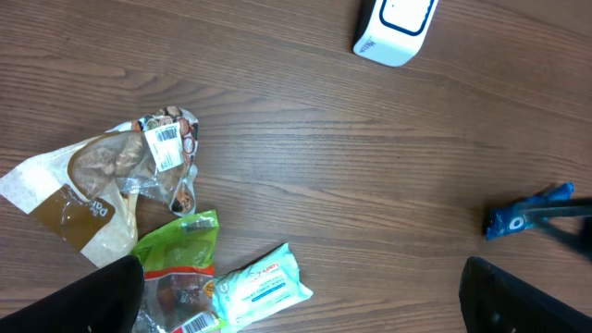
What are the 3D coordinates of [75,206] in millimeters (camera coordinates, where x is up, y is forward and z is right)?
(-36, 274, -204)

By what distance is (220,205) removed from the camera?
41.8cm

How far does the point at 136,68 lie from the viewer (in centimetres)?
39.4

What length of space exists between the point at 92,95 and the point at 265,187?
0.254m

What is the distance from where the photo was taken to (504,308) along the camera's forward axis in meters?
0.070

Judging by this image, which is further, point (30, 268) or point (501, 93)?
point (501, 93)

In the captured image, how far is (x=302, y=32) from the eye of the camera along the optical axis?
0.454 metres

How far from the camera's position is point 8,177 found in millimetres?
239

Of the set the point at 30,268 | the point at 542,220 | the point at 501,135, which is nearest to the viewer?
the point at 542,220

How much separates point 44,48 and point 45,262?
26.4 centimetres

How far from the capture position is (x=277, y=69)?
1.454 ft

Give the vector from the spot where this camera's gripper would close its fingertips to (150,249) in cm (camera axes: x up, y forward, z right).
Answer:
(-6.6, 27.0, -17.9)

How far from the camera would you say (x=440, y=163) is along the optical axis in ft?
1.681

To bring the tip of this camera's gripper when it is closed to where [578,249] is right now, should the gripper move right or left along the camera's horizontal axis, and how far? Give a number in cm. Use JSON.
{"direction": "right", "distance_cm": 28.0}

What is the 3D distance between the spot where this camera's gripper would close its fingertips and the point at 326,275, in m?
0.386

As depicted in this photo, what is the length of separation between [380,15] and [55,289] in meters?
0.551

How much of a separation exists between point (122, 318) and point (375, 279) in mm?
449

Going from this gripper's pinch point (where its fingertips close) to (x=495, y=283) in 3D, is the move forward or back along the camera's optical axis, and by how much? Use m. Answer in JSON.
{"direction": "back", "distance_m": 0.020}

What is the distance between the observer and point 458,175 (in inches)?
20.51

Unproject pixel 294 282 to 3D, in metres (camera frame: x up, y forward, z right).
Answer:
(-0.161, 0.418, -0.004)

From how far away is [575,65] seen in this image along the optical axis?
600 millimetres

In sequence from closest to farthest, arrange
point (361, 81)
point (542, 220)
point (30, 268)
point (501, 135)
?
point (542, 220) < point (30, 268) < point (361, 81) < point (501, 135)

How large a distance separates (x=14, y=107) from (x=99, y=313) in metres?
0.420

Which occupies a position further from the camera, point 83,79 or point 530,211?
point 83,79

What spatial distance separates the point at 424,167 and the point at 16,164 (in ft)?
1.872

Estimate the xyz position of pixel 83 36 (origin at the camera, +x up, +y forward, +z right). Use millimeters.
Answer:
(167, 380, -273)

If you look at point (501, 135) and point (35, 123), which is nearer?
point (35, 123)
